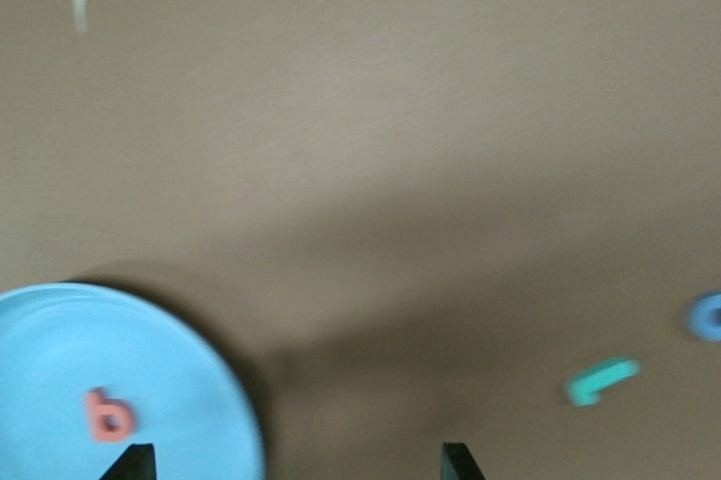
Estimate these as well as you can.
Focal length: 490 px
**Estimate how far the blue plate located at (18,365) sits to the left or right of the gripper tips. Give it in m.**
left 0.175

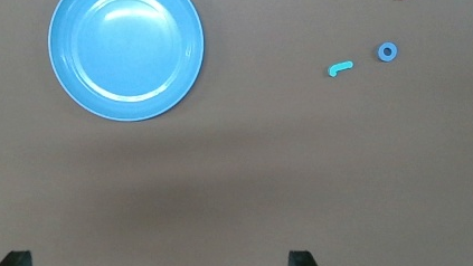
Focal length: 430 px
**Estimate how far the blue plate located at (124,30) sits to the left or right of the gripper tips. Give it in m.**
left 0.075

